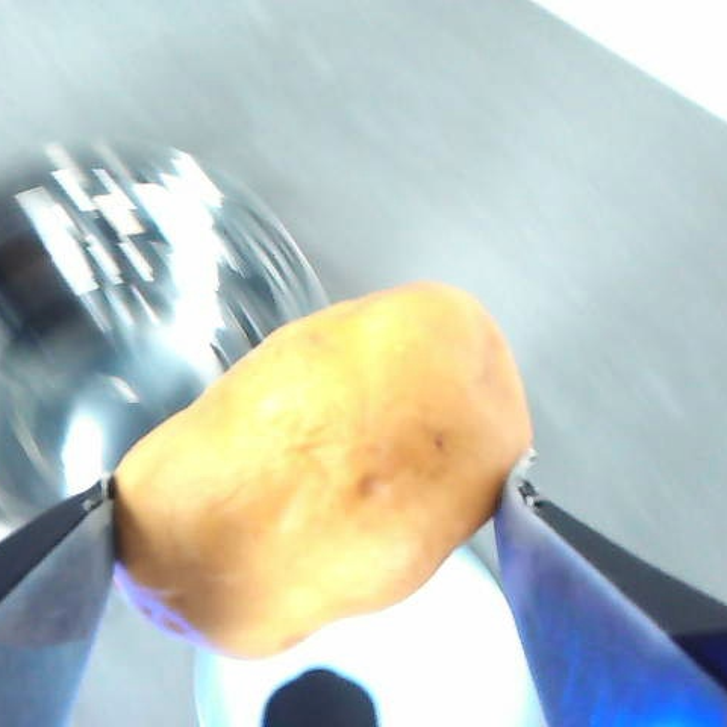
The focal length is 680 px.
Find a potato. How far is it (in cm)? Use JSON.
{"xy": [315, 485], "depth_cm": 10.7}
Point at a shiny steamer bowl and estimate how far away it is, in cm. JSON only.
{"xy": [76, 306], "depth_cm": 44.3}
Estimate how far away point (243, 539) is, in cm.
10.9
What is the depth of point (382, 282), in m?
0.527
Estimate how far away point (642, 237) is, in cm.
55.9
